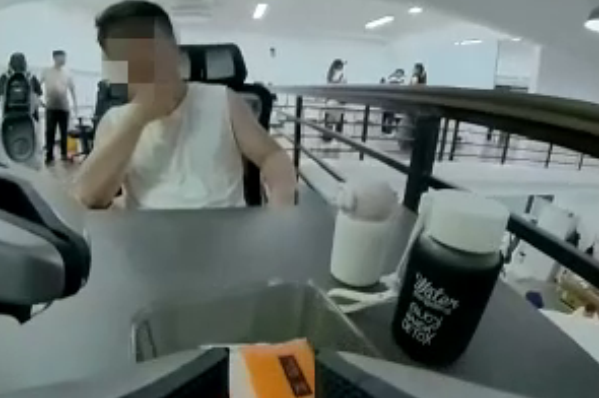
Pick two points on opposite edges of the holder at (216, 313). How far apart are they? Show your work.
Real size ≈ 14.1 cm
Edge pixels: (133, 325), (349, 317)
Size in pixels = √((349 − 133)² + (325 − 317)²) = 216 px
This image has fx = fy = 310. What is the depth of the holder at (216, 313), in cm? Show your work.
Depth = focal length × real size / size in pixels = 310 × 14.1 / 216 = 20.2 cm
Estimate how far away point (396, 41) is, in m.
4.210
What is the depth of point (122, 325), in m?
0.298
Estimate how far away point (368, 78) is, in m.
4.479
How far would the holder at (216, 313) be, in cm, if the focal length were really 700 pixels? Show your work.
Depth = focal length × real size / size in pixels = 700 × 14.1 / 216 = 45.7 cm
